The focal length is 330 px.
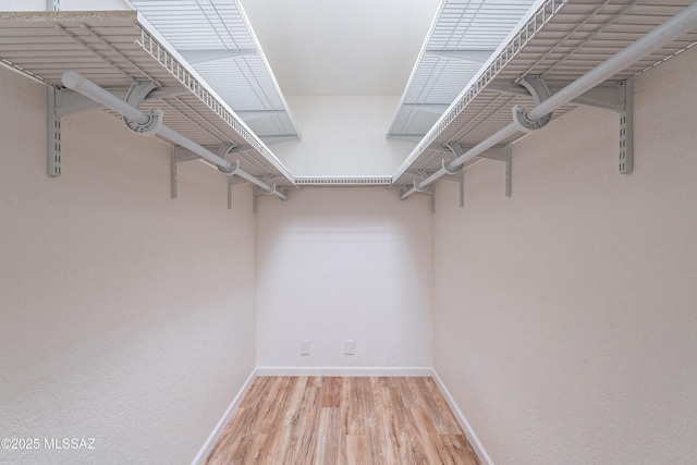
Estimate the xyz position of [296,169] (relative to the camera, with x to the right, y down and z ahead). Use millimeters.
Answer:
(-492, -601, 3143)

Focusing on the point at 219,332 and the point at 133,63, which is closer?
the point at 133,63

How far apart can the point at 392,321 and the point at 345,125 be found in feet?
6.28

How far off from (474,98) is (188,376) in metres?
1.87

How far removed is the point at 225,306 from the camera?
7.58 ft

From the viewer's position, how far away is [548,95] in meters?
0.97

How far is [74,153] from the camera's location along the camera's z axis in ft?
3.46

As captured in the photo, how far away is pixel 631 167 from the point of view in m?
0.94

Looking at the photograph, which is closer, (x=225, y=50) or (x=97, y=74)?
(x=97, y=74)

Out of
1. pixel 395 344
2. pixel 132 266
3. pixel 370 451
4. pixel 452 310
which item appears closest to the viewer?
pixel 132 266

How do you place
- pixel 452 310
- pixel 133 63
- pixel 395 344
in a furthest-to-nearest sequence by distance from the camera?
pixel 395 344 > pixel 452 310 > pixel 133 63

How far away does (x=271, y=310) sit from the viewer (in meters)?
3.10

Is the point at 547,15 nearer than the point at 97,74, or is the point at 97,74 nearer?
the point at 547,15

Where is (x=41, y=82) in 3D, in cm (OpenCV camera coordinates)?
(-87, -43, 94)

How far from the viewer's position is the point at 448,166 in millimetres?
1771

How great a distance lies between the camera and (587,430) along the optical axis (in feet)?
3.55

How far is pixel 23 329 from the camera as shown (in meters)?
0.88

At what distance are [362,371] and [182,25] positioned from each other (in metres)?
2.89

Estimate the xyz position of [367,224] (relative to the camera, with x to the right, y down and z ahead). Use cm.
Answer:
(18, -7, 311)

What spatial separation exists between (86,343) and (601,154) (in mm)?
1766

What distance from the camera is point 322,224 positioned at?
3.10 m

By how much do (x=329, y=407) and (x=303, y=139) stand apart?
234 centimetres

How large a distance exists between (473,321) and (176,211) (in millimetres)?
1843
